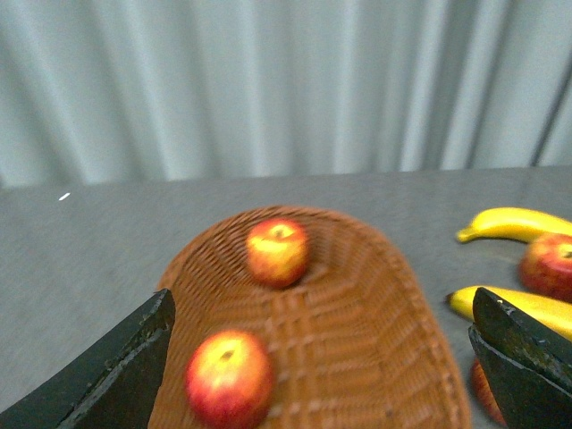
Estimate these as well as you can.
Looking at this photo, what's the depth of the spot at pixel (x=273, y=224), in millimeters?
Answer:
366
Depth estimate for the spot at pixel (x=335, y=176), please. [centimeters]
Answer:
58.4
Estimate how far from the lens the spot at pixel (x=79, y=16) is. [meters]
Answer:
0.514
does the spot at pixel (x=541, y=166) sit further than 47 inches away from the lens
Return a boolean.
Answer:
false
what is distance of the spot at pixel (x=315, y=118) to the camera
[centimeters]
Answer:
60.8
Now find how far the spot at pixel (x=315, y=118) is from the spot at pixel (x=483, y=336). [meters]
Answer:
0.555
